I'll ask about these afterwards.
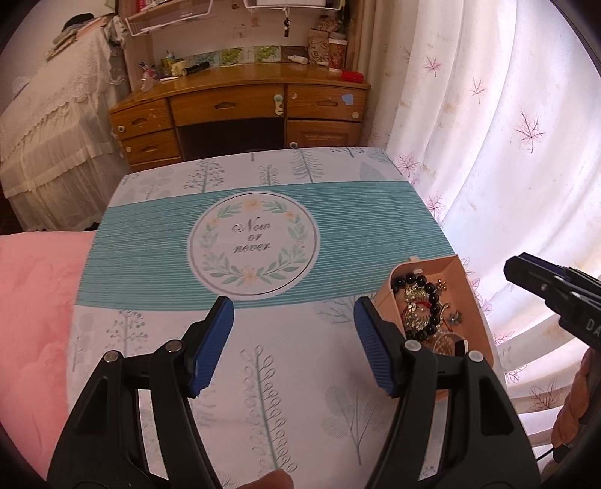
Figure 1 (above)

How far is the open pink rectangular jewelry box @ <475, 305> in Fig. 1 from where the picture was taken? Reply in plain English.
Approximately 228 mm.

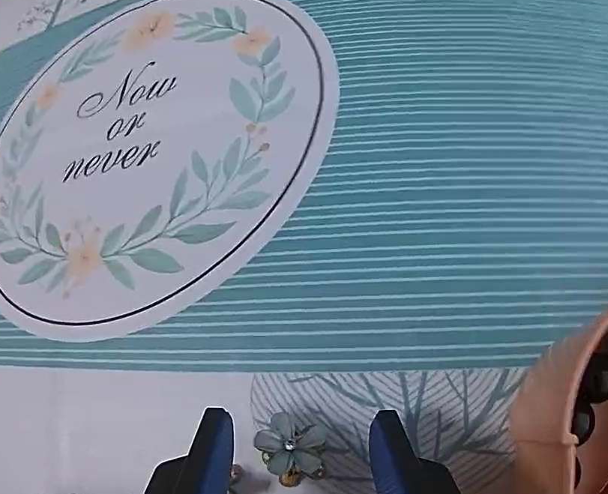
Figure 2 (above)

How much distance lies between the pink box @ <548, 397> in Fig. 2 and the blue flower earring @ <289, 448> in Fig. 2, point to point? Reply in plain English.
Close to 76 mm.

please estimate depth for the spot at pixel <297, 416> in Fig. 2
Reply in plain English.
137 mm, roughly.

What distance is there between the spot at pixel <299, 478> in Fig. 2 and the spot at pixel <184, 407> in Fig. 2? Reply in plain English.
I get 47 mm.

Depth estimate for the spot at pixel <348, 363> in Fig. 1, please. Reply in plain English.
236 mm, roughly.

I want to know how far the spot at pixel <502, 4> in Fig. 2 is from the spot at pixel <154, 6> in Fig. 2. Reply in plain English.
Looks like 192 mm.

